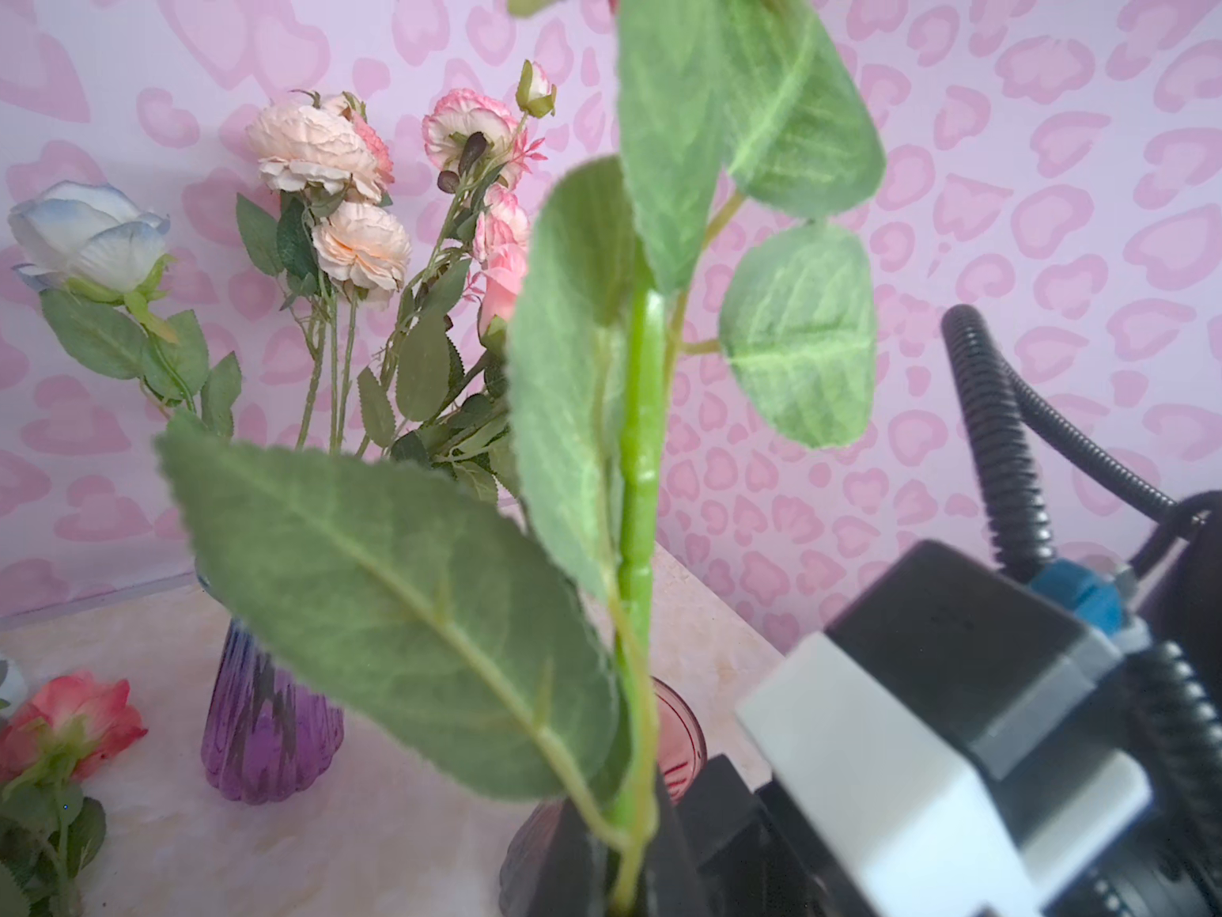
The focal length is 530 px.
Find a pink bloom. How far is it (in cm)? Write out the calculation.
Position in the image: (77, 720)
Opposite edges: (34, 695), (92, 773)
Size in pixels = √((92 - 34)² + (773 - 695)²) = 97 px
True size ≈ 7.3 cm
Distance = focal length · true size / size in pixels = 530 · 7.3 / 97 = 39.9 cm
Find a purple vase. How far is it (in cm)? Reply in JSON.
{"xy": [272, 740], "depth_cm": 41.7}
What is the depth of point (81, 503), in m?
0.512
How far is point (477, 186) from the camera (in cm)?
40.6
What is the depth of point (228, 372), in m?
0.366
